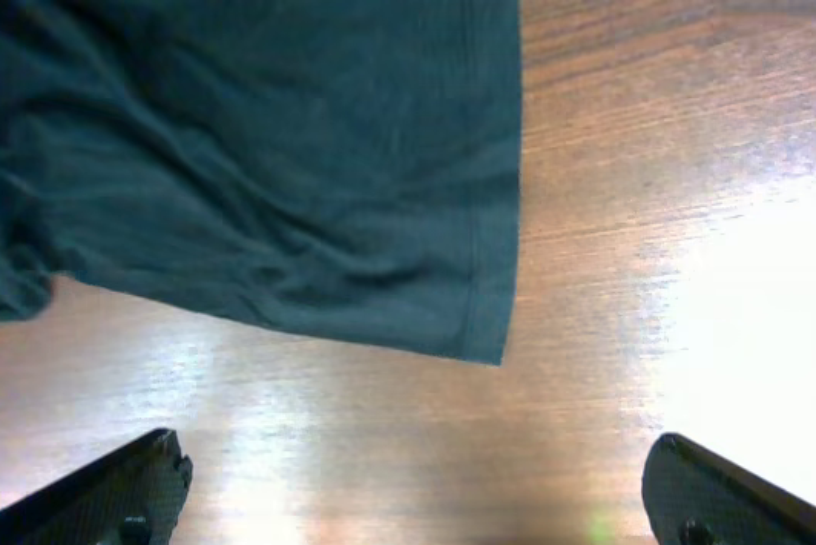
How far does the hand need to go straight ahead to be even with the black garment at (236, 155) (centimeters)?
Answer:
Still 20.3 cm.
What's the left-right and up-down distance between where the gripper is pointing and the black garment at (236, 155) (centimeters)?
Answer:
You'd go 9.9 cm left and 1.7 cm up.
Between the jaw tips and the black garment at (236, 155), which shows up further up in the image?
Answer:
The black garment at (236, 155) is further up in the image.
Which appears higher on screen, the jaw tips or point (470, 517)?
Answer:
The jaw tips are higher in the photo.
